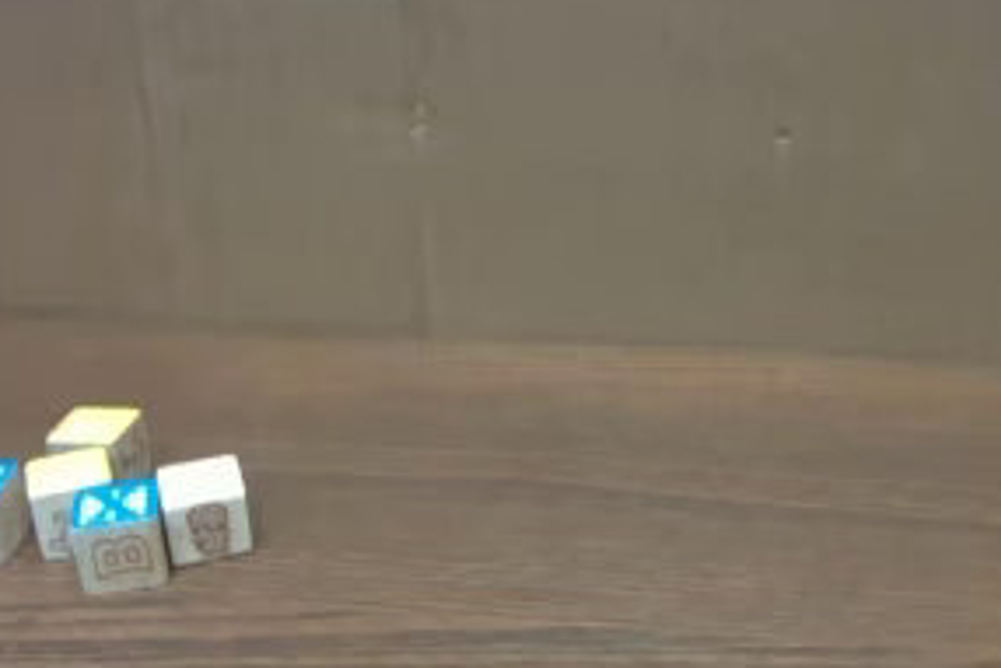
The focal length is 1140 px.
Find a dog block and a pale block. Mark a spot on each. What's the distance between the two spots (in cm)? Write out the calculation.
Dog block: at (201, 484), depth ≈ 44.1 cm
Pale block: at (117, 536), depth ≈ 41.5 cm
Gap in the image plane ≈ 2.7 cm
Depth gap = 44.1 - 41.5 = 2.6 cm
Total distance = √(gap in the image plane² + depth gap²) = √(2.7² + 2.6²) = 3.7 cm
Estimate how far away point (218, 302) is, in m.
0.656
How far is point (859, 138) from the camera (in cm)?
58.0
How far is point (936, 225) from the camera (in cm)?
59.4
